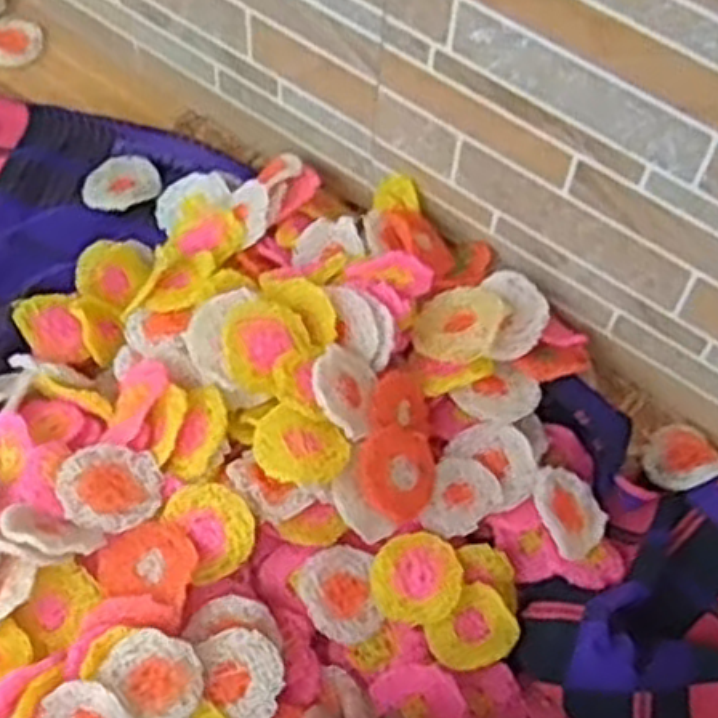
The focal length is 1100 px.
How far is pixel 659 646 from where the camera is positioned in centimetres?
71.1

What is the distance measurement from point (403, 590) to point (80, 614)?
21.5cm

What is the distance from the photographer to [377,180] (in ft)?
3.024

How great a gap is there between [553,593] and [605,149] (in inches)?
11.59

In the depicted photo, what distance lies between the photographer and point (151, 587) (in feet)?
2.260

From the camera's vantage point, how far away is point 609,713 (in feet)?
2.232

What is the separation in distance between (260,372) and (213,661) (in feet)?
0.648

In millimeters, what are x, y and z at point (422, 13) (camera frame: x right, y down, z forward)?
(39, -222, 777)

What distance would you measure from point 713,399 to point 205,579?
1.285ft

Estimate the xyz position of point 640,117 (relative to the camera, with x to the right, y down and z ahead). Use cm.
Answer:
(16.9, -14.2, 71.6)

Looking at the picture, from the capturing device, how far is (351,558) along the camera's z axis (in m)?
0.739

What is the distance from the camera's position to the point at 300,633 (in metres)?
0.713

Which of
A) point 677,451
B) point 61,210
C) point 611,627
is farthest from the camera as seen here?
point 61,210

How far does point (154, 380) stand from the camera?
763 mm

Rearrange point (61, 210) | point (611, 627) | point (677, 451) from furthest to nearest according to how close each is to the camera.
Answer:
point (61, 210), point (677, 451), point (611, 627)

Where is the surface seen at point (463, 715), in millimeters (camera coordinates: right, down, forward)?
(68, 230, 683)

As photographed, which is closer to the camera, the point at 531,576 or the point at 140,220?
the point at 531,576

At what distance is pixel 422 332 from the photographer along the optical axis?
821mm

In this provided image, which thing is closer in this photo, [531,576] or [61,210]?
[531,576]

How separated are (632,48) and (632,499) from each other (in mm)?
297

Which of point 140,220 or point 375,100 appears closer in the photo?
point 375,100

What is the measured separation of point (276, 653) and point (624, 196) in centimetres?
37.7

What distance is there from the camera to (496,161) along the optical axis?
0.818m
